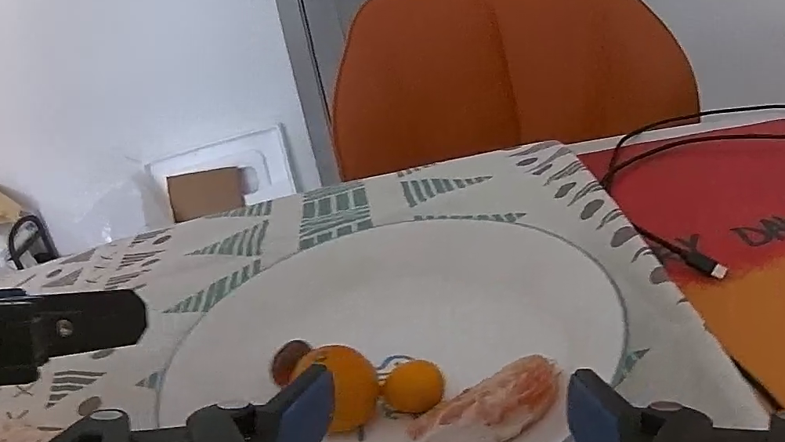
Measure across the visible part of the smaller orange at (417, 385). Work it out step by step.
Physical size ≈ 2.7 cm
Opposite edges: (384, 402), (442, 373)
Size in pixels = √((442 - 384)² + (402 - 373)²) = 65 px
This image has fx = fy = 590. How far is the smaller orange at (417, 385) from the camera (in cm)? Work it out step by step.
Depth = focal length × physical size / size in pixels = 590 × 2.7 / 65 = 24.5 cm
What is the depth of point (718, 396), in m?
0.21
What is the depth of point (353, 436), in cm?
23.9
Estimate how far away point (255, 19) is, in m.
1.53
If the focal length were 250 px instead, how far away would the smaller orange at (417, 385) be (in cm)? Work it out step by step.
Depth = focal length × physical size / size in pixels = 250 × 2.7 / 65 = 10.4 cm
